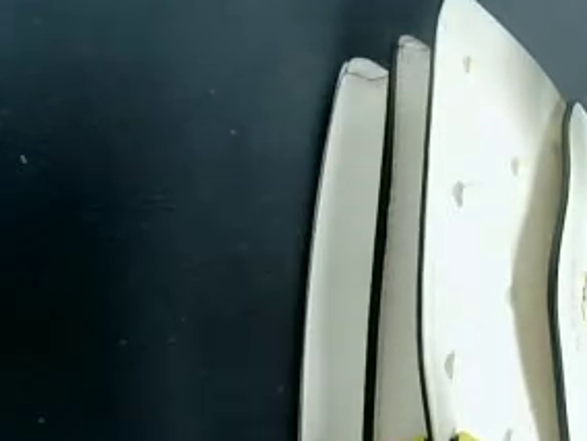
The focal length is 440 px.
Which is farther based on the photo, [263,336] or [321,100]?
[321,100]

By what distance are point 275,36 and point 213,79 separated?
3.6cm

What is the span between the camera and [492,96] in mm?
129

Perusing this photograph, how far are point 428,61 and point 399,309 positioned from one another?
0.077 m

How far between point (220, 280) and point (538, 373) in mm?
107

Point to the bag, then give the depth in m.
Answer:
[486,237], 0.115 m

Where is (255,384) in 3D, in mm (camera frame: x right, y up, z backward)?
(-14, -51, -134)

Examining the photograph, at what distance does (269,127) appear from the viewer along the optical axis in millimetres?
161

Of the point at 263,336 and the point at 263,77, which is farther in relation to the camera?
the point at 263,77

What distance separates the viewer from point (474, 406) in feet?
0.329

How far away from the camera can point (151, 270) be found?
13.0cm

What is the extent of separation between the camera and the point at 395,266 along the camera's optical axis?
109mm

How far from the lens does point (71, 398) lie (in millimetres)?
109

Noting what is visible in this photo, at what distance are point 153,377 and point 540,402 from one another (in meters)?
0.122

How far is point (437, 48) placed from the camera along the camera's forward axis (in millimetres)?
117

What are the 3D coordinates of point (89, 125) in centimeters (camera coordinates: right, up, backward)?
(-6.9, 3.2, -13.2)

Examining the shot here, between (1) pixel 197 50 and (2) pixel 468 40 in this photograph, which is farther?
(1) pixel 197 50

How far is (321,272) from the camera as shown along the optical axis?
147 mm
